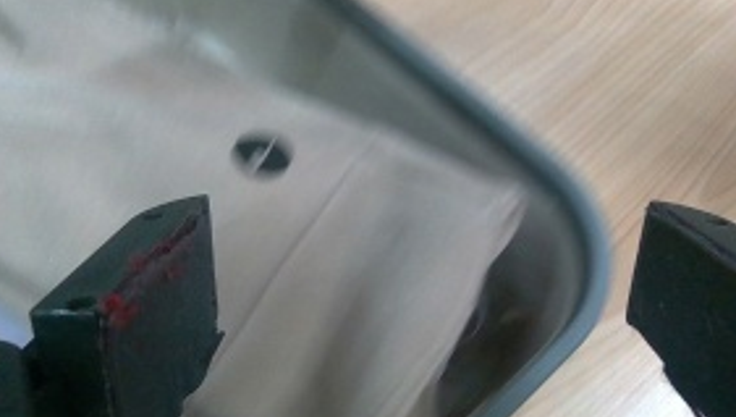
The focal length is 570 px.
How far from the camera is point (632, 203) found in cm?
25.4

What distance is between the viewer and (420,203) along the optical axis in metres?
0.148

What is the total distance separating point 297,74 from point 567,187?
13.6cm

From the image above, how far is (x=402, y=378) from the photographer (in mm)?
126

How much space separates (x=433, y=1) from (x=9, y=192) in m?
0.245

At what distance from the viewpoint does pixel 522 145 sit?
16.2 cm

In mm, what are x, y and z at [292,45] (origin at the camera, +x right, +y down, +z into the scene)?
(-31, -67, 235)

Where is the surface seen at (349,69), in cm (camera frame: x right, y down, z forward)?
(-0.7, -5.1, 20.8)

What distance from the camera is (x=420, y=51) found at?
0.181 meters

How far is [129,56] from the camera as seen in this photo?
16.3 cm

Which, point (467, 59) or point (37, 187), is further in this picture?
point (467, 59)

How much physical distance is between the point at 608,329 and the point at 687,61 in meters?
0.163

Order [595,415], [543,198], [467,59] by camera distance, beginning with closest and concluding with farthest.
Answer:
1. [543,198]
2. [595,415]
3. [467,59]

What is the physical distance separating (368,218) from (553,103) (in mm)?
175

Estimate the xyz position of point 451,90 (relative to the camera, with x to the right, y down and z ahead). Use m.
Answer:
(0.025, -0.036, 0.172)

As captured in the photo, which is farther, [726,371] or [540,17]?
[540,17]

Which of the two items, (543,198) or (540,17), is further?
(540,17)

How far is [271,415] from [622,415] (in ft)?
0.477

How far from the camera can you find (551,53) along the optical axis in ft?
0.986

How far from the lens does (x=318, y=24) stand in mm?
209

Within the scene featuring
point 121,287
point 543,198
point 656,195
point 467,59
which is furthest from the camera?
point 467,59

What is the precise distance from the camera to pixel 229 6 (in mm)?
264

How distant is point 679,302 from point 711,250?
0.034ft
